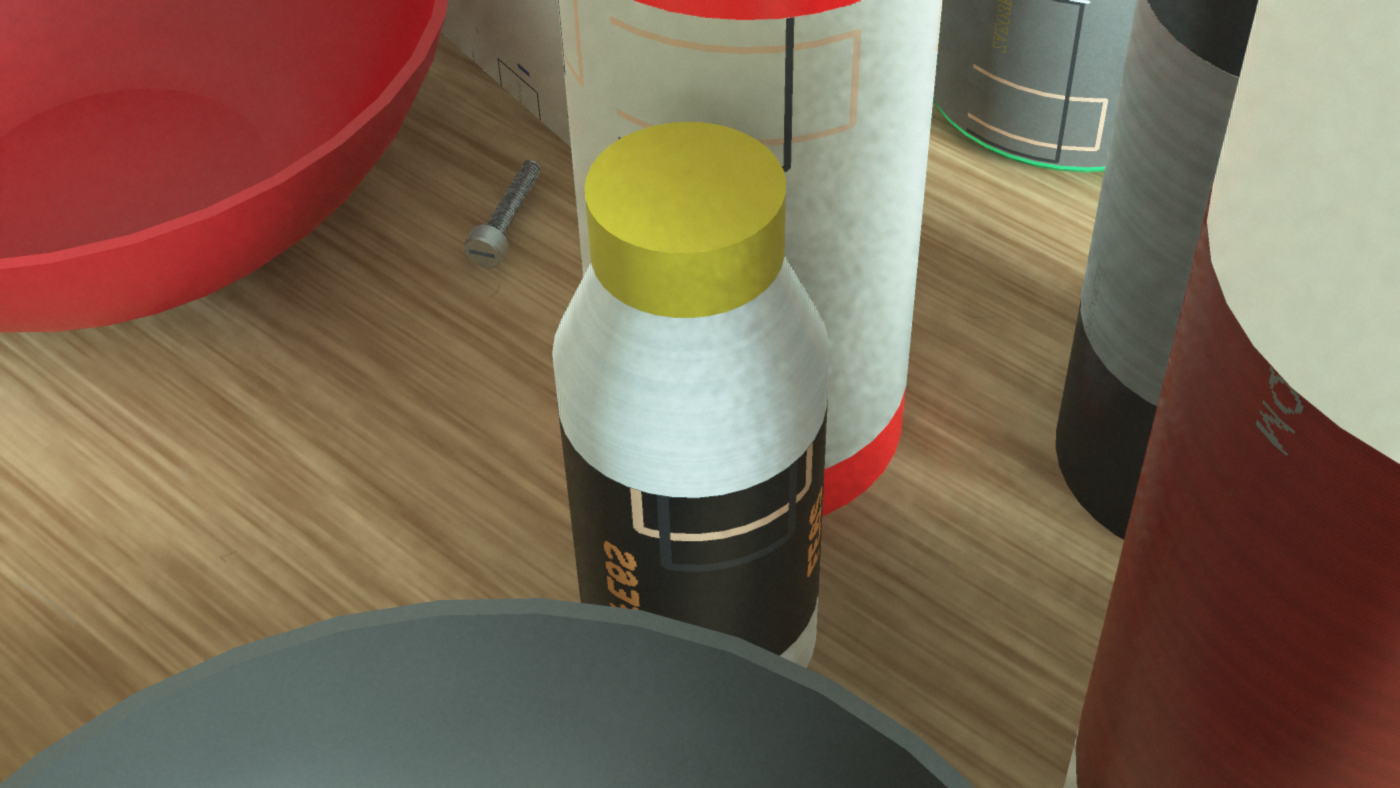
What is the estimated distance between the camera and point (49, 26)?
46.5cm

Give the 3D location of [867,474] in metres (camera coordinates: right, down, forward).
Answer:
(0.034, 0.017, 0.366)

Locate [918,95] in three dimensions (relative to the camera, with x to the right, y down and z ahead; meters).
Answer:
(0.037, -0.051, 0.302)

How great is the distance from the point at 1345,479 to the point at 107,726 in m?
0.181

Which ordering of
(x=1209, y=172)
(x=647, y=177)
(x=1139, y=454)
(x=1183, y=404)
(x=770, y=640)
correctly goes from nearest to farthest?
(x=1183, y=404), (x=647, y=177), (x=1209, y=172), (x=770, y=640), (x=1139, y=454)

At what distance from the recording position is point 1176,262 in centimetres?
30.6

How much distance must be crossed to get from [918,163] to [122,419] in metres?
0.185

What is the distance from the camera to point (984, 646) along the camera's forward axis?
342 millimetres

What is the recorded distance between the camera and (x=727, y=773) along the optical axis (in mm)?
285

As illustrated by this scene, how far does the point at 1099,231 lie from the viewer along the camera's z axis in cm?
32.9

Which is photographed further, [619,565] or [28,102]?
[28,102]

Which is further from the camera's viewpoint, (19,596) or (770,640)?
(19,596)

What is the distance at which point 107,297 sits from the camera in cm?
35.7

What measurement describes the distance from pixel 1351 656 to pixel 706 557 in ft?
0.395

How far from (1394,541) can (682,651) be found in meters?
0.122

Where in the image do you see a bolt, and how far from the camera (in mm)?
[492, 235], 413 mm

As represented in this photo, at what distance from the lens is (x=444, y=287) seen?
16.30 inches

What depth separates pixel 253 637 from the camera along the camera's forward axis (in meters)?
0.347
